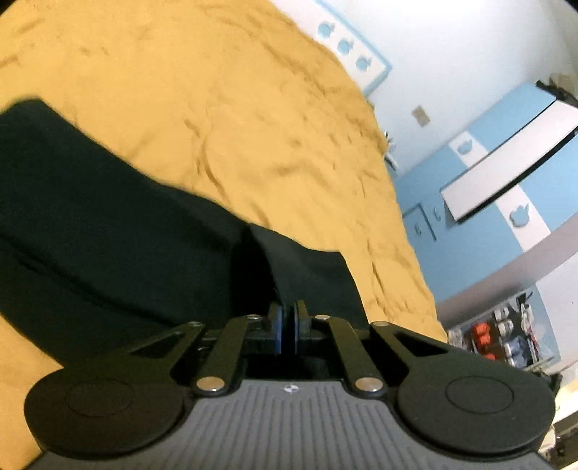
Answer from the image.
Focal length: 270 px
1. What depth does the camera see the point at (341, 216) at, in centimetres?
Relative to the camera, the point at (341, 216) sits at a depth of 47.9 cm.
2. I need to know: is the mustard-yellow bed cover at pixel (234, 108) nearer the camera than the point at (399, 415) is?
No.
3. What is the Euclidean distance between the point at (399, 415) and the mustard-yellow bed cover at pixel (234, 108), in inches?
Between the point at (399, 415) and the mustard-yellow bed cover at pixel (234, 108), the distance is 20.0 in.
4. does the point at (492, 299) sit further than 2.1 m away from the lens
No.
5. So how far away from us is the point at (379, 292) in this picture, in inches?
The camera is separated from the point at (379, 292) by 17.3 in.
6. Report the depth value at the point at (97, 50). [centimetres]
The camera is separated from the point at (97, 50) by 27.0 cm.
